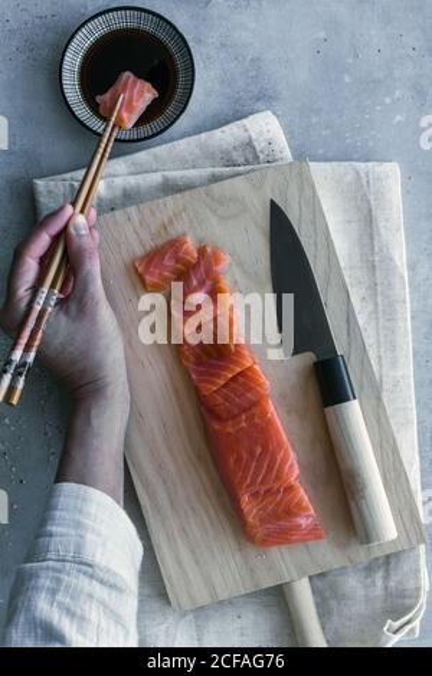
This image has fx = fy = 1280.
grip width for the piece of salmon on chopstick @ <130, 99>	32 mm
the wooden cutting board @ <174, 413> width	190 mm
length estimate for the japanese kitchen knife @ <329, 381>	272 mm
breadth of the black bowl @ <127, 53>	105 mm
